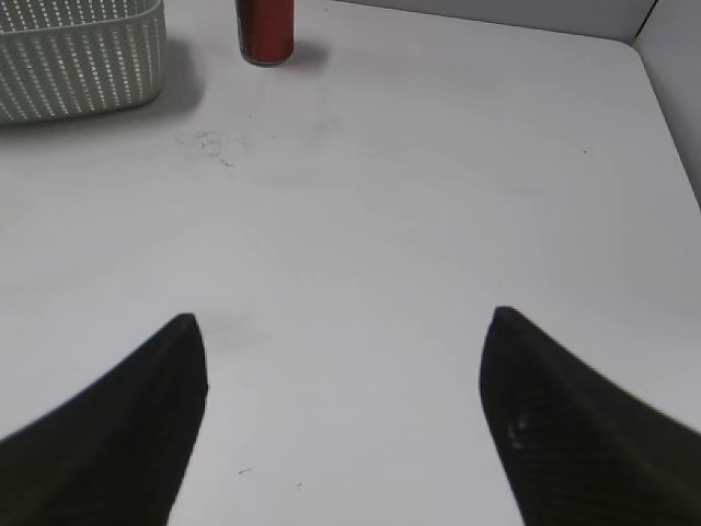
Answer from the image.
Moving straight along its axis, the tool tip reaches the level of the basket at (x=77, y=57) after 0.345 meters.
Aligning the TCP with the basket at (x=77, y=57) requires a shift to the left.
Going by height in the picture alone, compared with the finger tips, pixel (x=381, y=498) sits lower.
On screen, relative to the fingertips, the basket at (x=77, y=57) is higher.
